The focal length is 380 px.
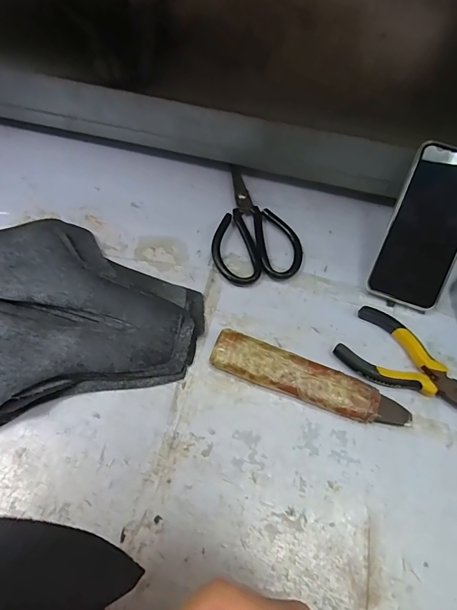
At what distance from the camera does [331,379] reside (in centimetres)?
35.4

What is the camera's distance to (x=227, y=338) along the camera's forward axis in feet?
1.213

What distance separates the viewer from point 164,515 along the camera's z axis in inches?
12.23

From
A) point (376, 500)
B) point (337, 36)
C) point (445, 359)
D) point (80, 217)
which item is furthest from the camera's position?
point (337, 36)

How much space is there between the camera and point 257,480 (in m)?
0.327

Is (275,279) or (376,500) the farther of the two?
(275,279)

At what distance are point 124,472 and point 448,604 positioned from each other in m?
0.275

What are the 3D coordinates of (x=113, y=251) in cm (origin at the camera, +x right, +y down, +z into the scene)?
(-12.9, -6.1, 42.6)

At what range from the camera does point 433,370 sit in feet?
1.196

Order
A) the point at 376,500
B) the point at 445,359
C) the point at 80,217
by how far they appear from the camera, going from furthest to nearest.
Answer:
the point at 80,217
the point at 445,359
the point at 376,500

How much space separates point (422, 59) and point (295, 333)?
404mm

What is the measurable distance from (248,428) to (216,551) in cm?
9.8

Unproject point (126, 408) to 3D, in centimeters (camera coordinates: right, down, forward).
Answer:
(-9.5, 9.5, 35.1)

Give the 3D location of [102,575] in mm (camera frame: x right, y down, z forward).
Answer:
(-71, 152, 213)

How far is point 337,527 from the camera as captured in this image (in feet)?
1.024

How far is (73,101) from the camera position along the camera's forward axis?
0.449 meters

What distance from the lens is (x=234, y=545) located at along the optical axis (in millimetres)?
304

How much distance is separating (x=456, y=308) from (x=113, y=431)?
0.374 m

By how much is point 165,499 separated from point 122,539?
43mm

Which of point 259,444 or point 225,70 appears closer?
point 259,444

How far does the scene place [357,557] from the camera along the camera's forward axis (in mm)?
302

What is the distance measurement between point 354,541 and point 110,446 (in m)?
0.218

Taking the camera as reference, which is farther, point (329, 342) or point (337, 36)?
point (337, 36)
